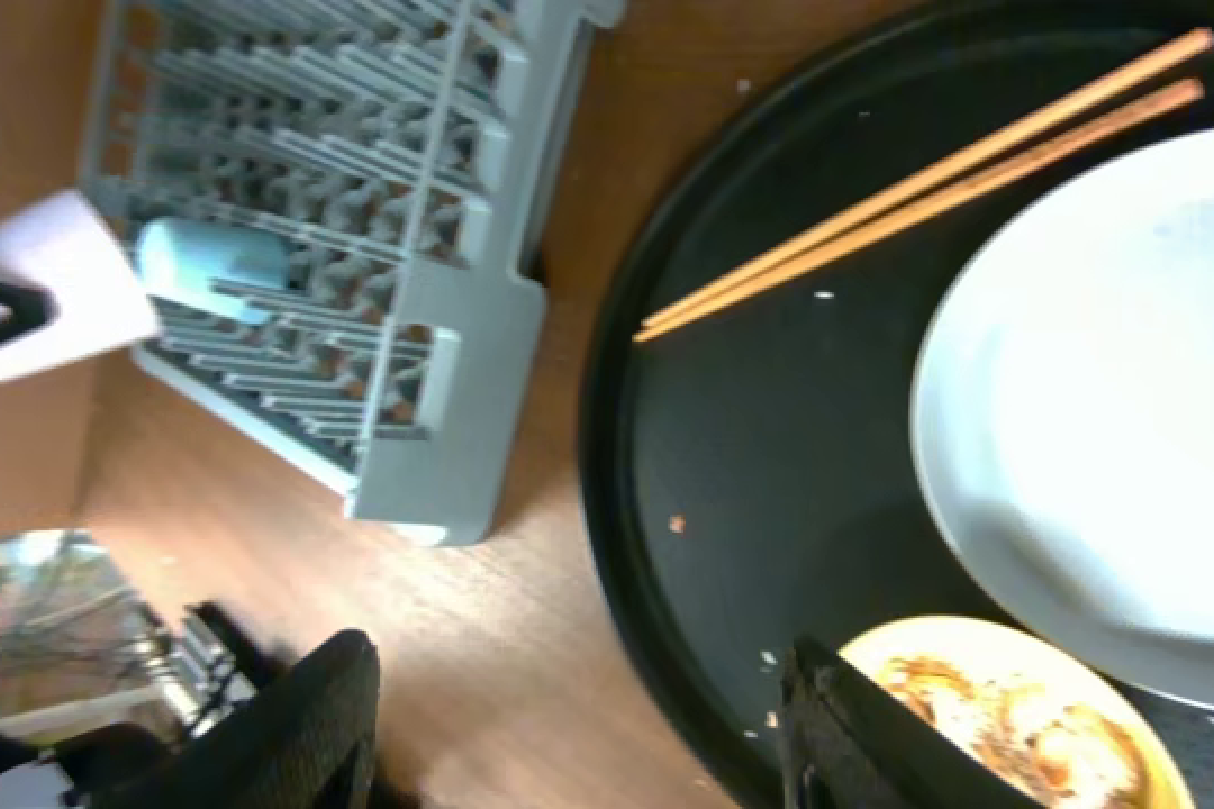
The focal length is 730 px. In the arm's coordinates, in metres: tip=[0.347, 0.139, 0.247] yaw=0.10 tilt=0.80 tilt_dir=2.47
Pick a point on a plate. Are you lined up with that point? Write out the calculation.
Plate: at (1104, 385)
Where the gripper would land if lowered straight down: (943, 538)
Error right in the picture ≈ 0.057 m
Error up in the picture ≈ 0.060 m
Picture right, in the arm's axes = (cos(yaw), sin(yaw)) = (cos(0.10), sin(0.10)) = (0.995, 0.100)
Picture up, in the arm's axes = (-sin(yaw), cos(yaw)) = (-0.100, 0.995)
Move = error right * picture right + error up * picture up = 0.057 * (0.995, 0.100) + 0.060 * (-0.100, 0.995) = (0.051, 0.065) m
Target = tip + move = (0.347, 0.139) + (0.051, 0.065) = (0.398, 0.204) m
Length of the move = sqrt(0.051^2 + 0.065^2) = 0.083 m
Lined up (within 0.02 m)? 0.083 >= 0.02, so no
